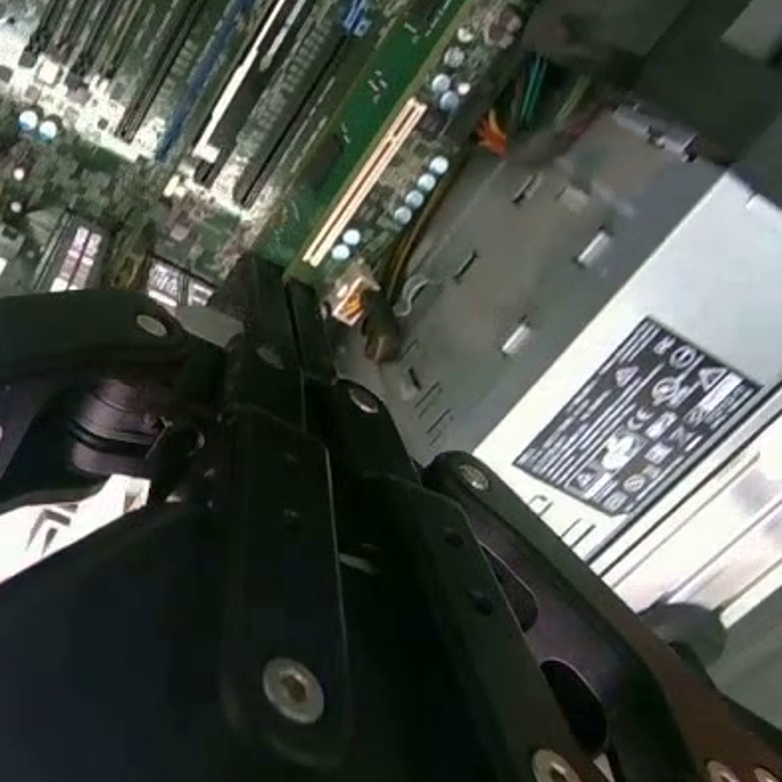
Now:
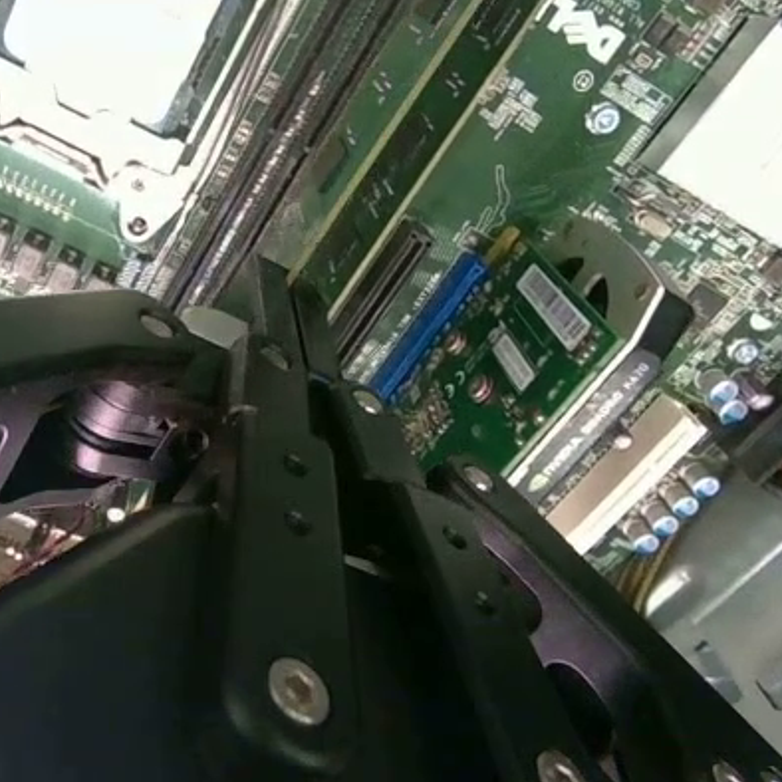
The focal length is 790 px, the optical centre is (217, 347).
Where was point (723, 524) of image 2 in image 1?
[452, 197]
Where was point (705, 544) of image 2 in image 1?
[441, 213]
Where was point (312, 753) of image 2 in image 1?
on the gripper
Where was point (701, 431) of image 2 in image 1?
[422, 109]
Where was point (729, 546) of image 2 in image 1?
[453, 209]
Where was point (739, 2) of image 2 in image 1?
out of view
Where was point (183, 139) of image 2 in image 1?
out of view
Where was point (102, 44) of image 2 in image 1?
out of view
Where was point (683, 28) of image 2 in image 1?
out of view
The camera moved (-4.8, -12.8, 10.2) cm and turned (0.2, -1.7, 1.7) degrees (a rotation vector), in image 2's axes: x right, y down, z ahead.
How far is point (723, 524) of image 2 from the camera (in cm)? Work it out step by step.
Match in image 1: (452, 197)
Lens distortion: small
With the camera's turn undone = (452, 197) rotated by (-0.2, 1.7, -1.7) degrees = (473, 191)
Disparity in y = 191 - 524 = -333 px
Pixels from centre = 191 - 347 = -156 px
Depth = (focal length · move down - pixels from centre · move ahead) / disparity = (790 · (-12.8) - (-156) · 10.2) / (-333) = (-10112 - (-1591.2)) / (-333) = -8520.8 / (-333) = 25.6 cm
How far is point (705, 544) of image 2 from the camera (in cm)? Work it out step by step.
Match in image 1: (441, 213)
Lens distortion: small
With the camera's turn undone = (441, 213) rotated by (-0.2, 1.7, -1.7) degrees = (462, 208)
Disparity in y = 208 - 544 = -336 px
Pixels from centre = 208 - 347 = -139 px
Depth = (focal length · move down - pixels from centre · move ahead) / disparity = (790 · (-12.8) - (-139) · 10.2) / (-336) = (-10112 - (-1417.8)) / (-336) = -8694.2 / (-336) = 25.9 cm
